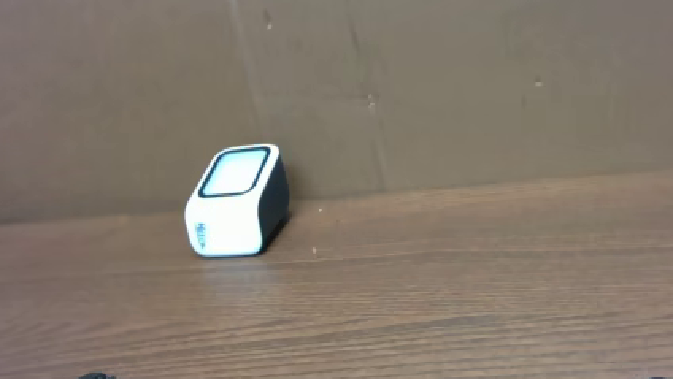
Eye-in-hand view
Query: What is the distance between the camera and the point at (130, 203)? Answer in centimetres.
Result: ~80.3 centimetres
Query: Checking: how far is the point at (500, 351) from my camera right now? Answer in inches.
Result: ~13.7 inches
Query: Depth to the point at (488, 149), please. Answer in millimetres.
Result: ~595 millimetres
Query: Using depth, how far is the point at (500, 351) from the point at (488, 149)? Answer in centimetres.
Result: ~30.1 centimetres
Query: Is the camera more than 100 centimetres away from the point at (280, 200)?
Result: no
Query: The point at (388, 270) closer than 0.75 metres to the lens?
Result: yes
